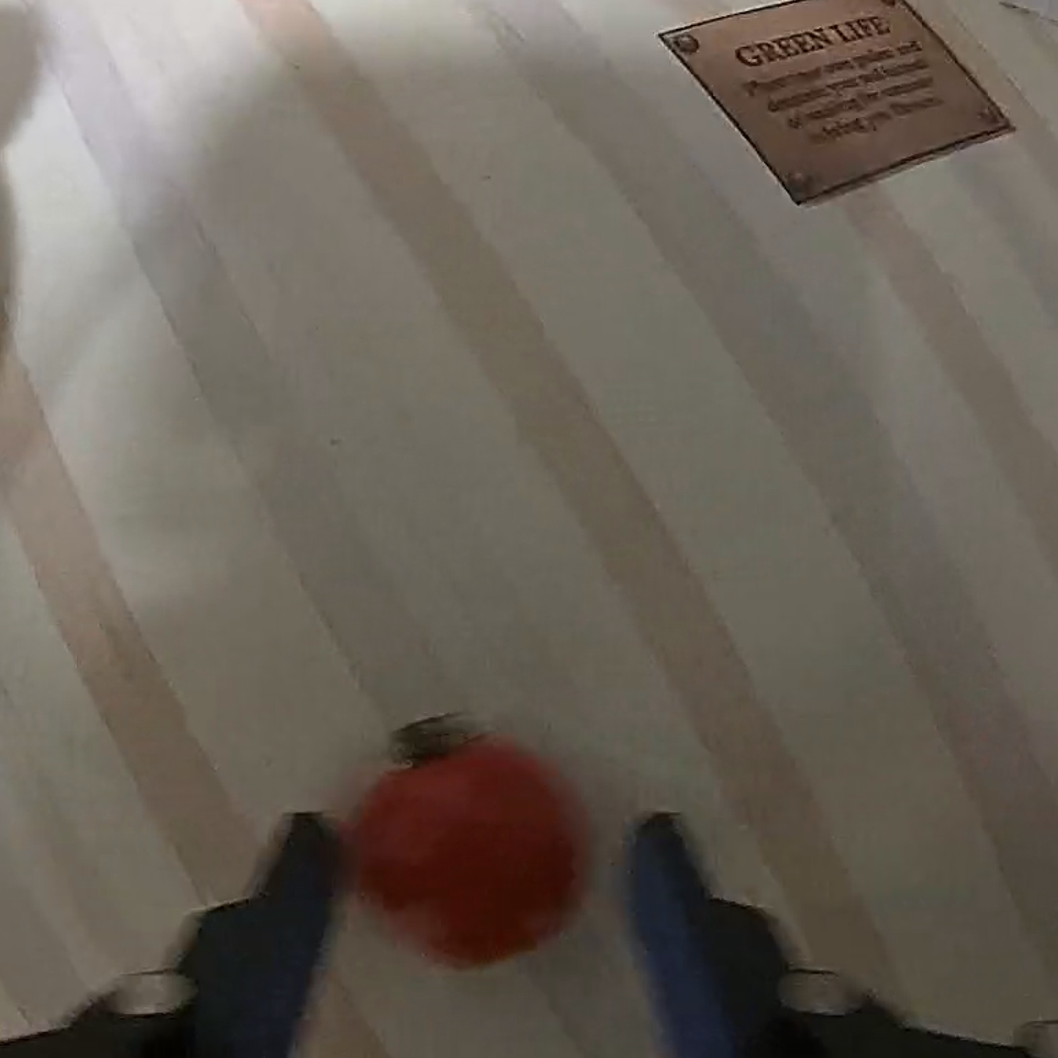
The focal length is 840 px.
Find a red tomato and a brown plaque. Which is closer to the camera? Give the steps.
Red tomato: at (467, 841), depth ~ 12.2 cm
Brown plaque: at (841, 91), depth ~ 15.2 cm
Depths: 12.2 < 15.2
Closer: red tomato
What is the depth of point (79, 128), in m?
0.143
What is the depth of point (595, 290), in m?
0.145
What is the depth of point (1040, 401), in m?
0.149
